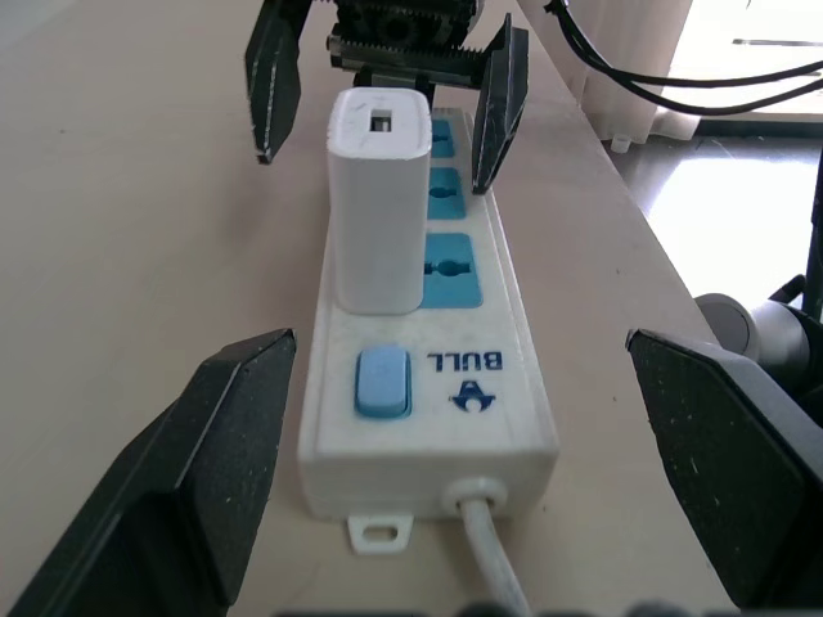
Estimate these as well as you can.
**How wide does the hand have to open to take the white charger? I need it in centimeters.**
2.1 cm

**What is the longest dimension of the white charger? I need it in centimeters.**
5.7 cm

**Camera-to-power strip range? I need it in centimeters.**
11.5 cm

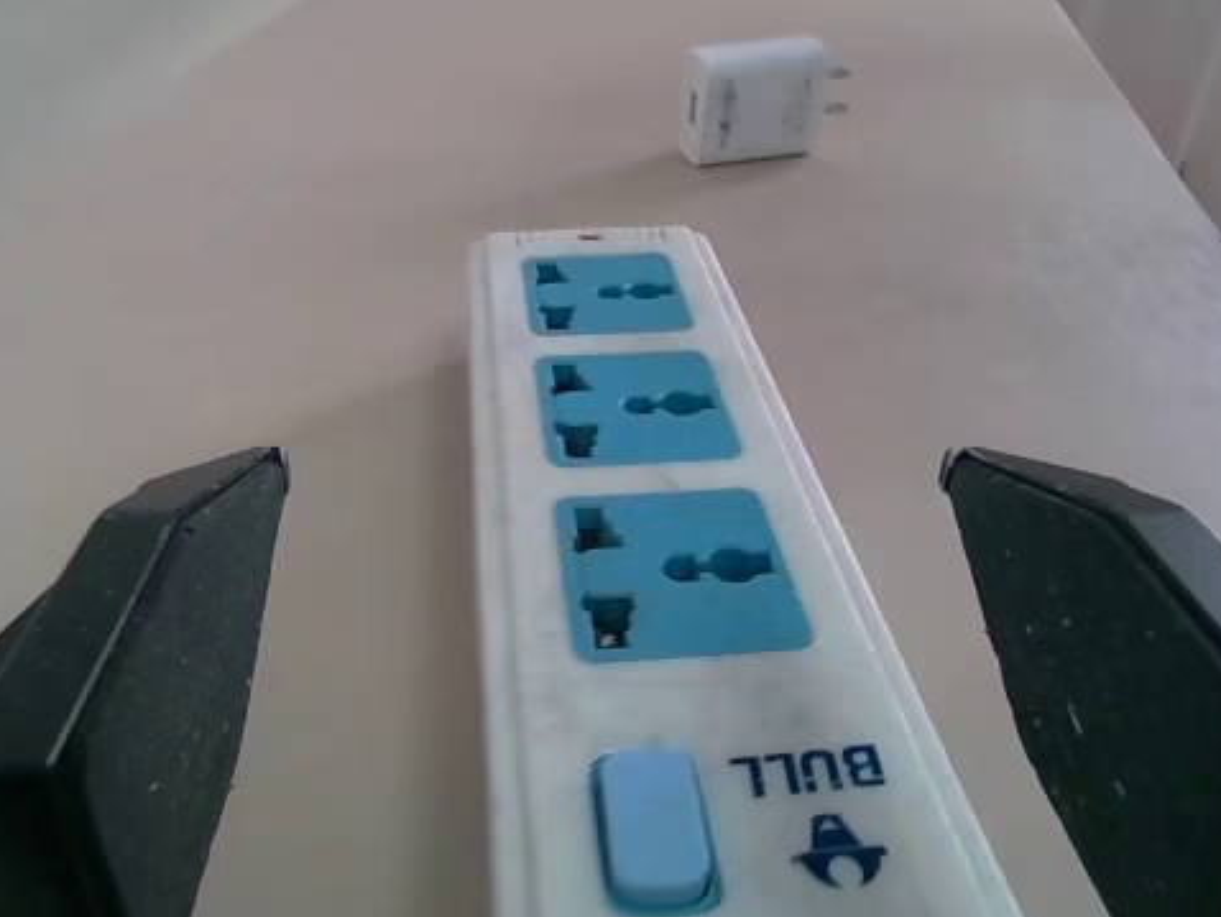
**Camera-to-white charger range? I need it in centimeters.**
33.4 cm

